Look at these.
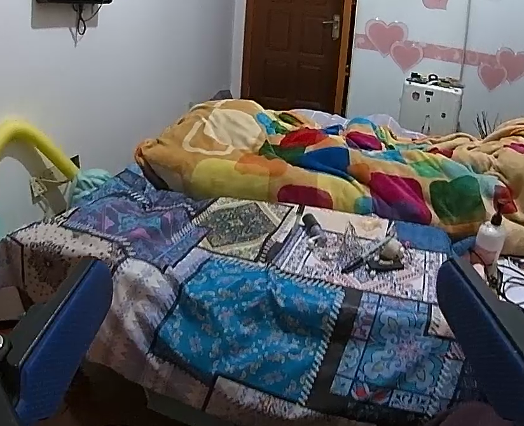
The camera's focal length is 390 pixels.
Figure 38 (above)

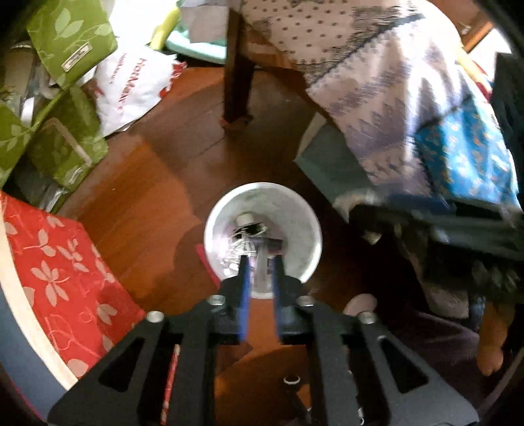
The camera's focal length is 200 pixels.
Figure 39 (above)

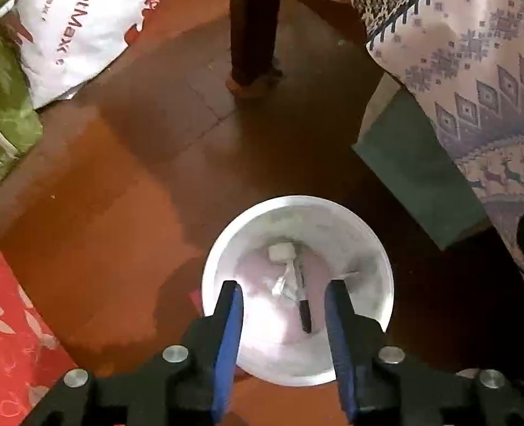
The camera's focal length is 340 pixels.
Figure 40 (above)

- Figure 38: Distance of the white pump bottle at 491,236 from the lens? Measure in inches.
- 30.6 inches
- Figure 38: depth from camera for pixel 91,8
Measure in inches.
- 55.9 inches
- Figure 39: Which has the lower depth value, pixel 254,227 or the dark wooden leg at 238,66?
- The dark wooden leg at 238,66
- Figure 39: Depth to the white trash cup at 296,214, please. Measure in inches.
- 13.9 inches
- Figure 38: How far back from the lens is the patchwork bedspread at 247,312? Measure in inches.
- 24.2 inches
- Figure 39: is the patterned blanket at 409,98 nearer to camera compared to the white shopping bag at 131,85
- Yes
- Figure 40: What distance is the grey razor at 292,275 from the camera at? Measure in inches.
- 18.6 inches
